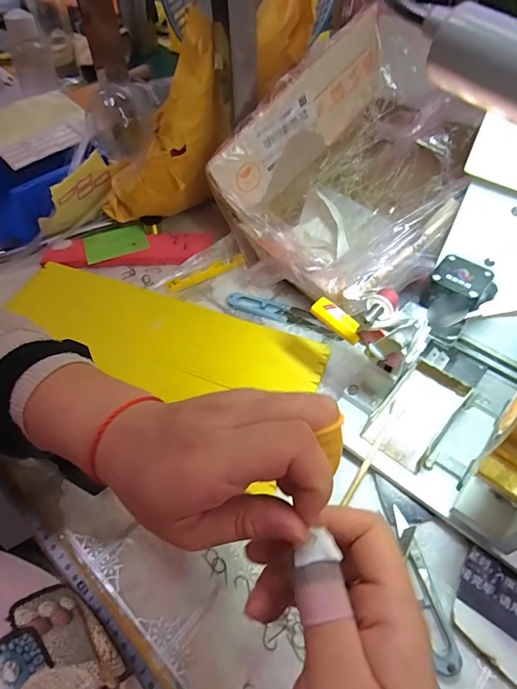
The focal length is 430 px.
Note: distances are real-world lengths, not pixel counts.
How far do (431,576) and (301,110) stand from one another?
16.82 inches

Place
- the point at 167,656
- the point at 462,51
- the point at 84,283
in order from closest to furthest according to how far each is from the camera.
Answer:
the point at 462,51, the point at 167,656, the point at 84,283

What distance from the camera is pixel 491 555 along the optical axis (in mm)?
309

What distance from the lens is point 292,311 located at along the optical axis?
46.8 cm

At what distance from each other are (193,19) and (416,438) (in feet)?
1.343

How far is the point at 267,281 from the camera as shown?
45.8cm

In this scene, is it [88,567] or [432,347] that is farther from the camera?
[432,347]

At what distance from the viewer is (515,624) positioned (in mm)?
292

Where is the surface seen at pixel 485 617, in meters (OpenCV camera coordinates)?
(0.153, 0.184, 0.294)

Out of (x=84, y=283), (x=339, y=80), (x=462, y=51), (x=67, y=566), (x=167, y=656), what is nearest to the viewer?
(x=462, y=51)

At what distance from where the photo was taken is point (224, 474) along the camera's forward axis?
165 mm

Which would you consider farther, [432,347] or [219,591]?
[432,347]

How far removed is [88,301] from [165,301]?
0.088 meters

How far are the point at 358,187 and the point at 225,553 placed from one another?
1.270 ft

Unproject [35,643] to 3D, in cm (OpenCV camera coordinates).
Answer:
(-11.6, 15.4, 22.1)

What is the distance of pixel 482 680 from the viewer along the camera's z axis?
278 mm

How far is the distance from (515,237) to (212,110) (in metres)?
0.303

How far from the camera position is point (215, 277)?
1.662ft

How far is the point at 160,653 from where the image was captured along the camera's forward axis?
28.7 cm

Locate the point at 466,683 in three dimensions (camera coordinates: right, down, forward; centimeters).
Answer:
(13.2, 21.5, 27.7)

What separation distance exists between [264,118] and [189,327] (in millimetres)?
220

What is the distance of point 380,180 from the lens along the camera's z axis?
45.9 cm
